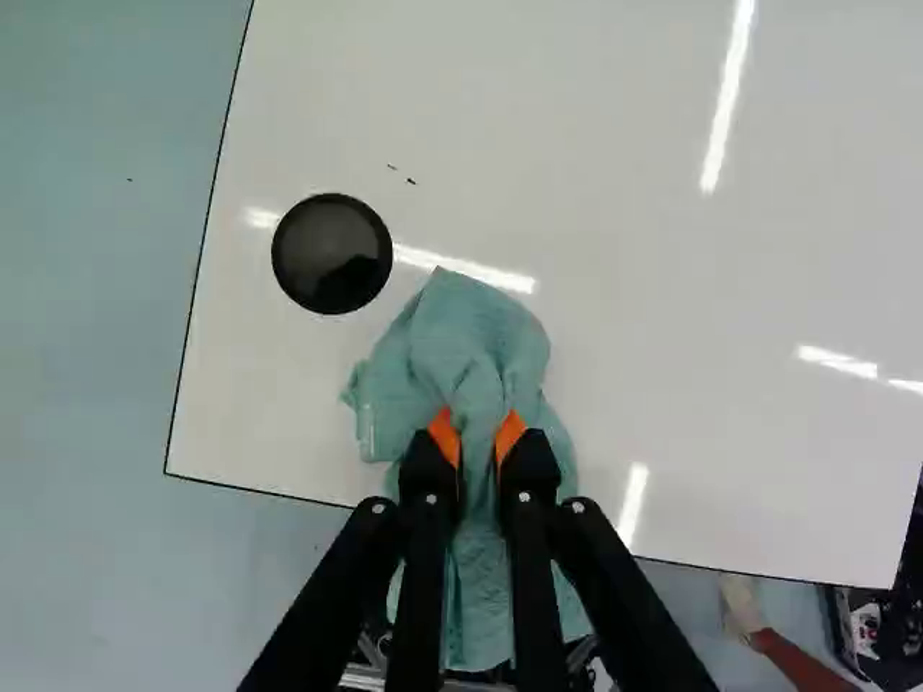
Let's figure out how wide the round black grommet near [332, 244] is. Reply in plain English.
Around 9.0 centimeters, I'd say.

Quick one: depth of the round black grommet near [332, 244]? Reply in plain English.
Estimated at 25.9 centimeters.

